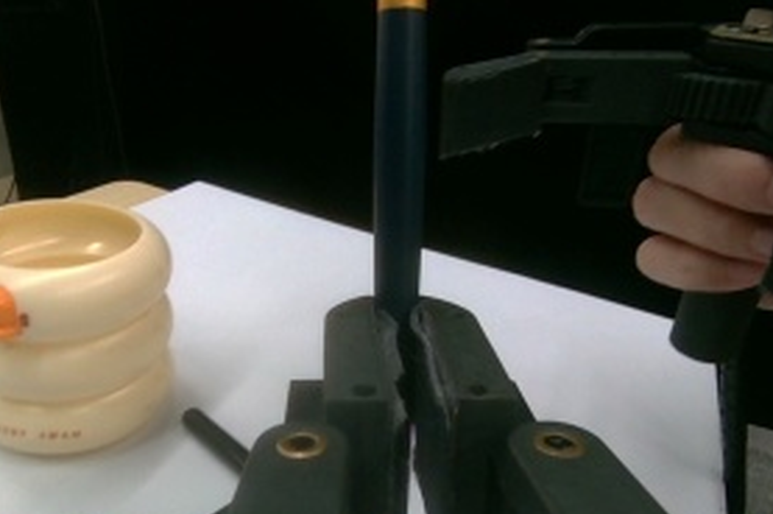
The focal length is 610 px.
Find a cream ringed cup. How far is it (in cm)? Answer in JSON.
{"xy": [48, 322], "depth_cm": 24.8}
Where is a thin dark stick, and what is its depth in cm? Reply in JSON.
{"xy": [394, 157], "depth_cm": 8.4}
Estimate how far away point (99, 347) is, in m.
0.27
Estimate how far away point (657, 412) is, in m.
0.38
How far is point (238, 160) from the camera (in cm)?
126.0
